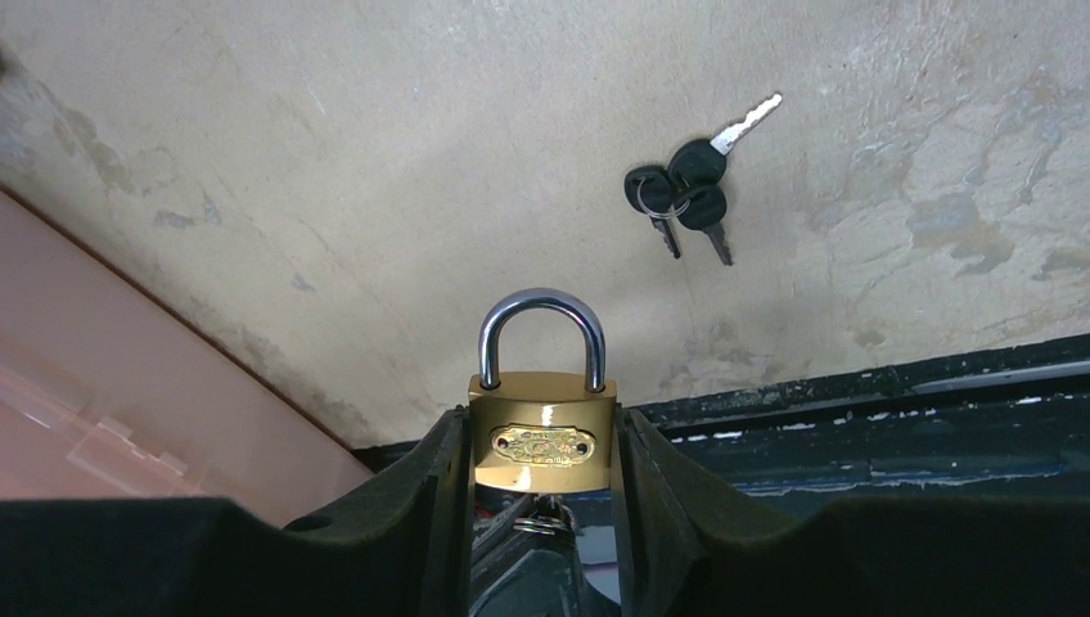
For a viewer looking at a mirror reflection of this photo, which item sits on the right-hand side, the steel shackle or the key blade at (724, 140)?
the steel shackle
Which way in the image would the steel shackle need to slide to cover the key blade, left or right?
right
Would `dist(the brass padlock) < dist(the key blade)` evaluate to true, with dist measured from the camera?
yes
